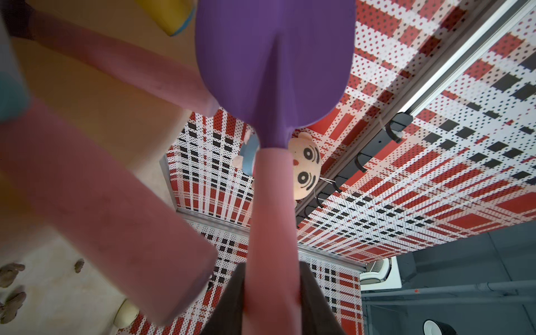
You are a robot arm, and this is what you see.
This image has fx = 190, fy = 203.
1. What would the coordinates of the purple blade be in the camera's reference frame (x right, y down, z forward), in centimetres?
[0.2, -5.0, 8.6]
2. State the position of the pink handle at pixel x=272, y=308 relative to the fingertips of the gripper as x, y, z values in centimetres, with the camera axes being x right, y down, z forward.
[0.0, -0.3, -2.8]
